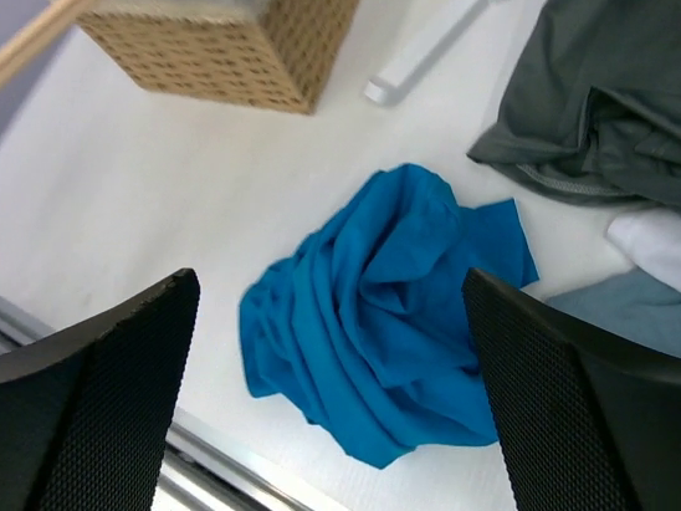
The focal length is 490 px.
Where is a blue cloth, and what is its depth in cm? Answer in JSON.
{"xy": [356, 331], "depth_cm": 30.2}
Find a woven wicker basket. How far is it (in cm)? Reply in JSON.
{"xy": [242, 23], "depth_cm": 40.2}
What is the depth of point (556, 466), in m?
0.09
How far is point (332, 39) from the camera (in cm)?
51.0
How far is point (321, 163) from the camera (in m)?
0.48
